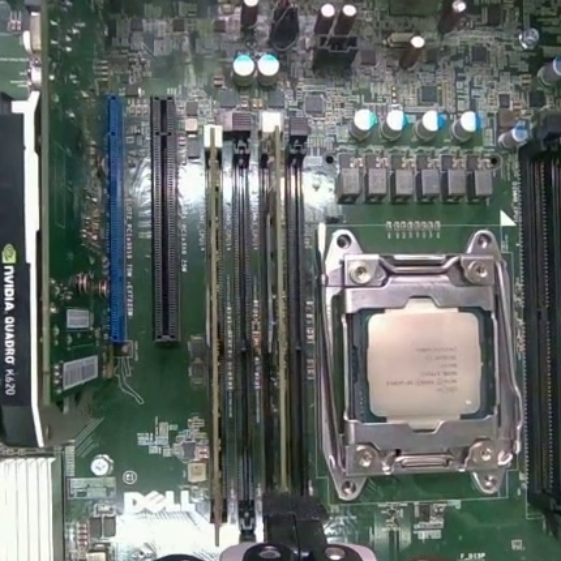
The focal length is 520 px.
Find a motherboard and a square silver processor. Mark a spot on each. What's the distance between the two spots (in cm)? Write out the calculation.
Motherboard: pixel (192, 261), depth ≈ 19.6 cm
Square silver processor: pixel (419, 390), depth ≈ 19.3 cm
Difference in the image plane ≈ 9.8 cm
Depth difference = 19.6 − 19.3 = 0.3 cm
Total distance = √(difference in the image plane² + depth difference²) = √(9.8² + 0.3²) = 9.8 cm
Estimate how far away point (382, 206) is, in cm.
20.1
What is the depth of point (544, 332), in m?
0.200
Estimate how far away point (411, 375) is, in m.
0.193
